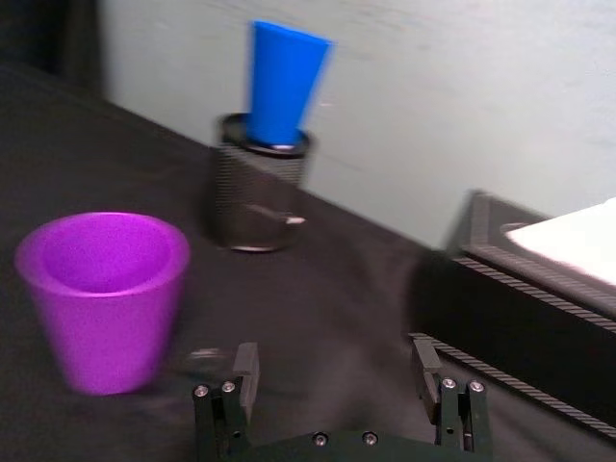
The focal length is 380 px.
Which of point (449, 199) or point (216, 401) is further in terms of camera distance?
point (449, 199)

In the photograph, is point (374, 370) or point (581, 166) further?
point (581, 166)

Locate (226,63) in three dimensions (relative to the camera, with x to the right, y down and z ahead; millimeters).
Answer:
(-162, -338, 755)

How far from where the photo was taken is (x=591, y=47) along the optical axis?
500mm

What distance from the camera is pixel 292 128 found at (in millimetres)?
301

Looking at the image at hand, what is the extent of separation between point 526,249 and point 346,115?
1.581 ft

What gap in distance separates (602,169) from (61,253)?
0.67 m

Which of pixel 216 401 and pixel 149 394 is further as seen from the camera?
pixel 149 394

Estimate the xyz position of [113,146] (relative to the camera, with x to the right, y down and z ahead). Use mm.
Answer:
(-225, -99, 437)

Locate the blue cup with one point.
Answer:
(284, 82)

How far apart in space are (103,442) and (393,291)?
245mm

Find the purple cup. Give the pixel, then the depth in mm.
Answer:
(101,298), 147 mm

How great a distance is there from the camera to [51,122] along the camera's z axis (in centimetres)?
44.8

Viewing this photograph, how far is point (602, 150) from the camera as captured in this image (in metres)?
0.54

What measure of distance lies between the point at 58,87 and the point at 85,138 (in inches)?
7.18

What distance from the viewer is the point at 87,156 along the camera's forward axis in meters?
0.41

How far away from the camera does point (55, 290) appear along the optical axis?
0.482 ft

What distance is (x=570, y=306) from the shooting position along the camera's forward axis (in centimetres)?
23.5

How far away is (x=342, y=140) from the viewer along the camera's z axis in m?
0.71
